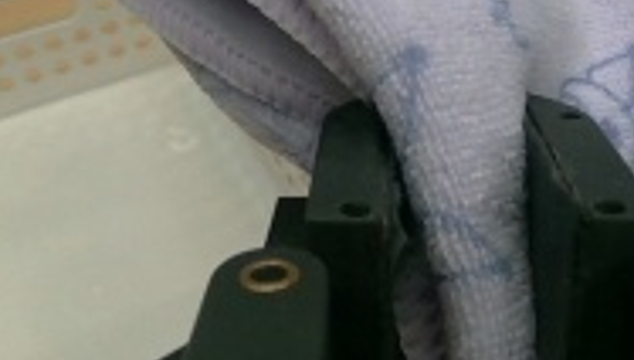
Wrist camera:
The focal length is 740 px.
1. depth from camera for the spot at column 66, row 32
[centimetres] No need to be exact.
approx. 39 centimetres
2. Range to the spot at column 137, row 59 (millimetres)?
approx. 422 millimetres
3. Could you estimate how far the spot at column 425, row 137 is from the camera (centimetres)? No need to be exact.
approx. 9 centimetres
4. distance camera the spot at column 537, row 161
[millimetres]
approx. 87 millimetres
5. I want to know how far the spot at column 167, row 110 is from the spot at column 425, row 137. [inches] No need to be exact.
approx. 13 inches
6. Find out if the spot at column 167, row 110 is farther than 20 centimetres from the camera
yes
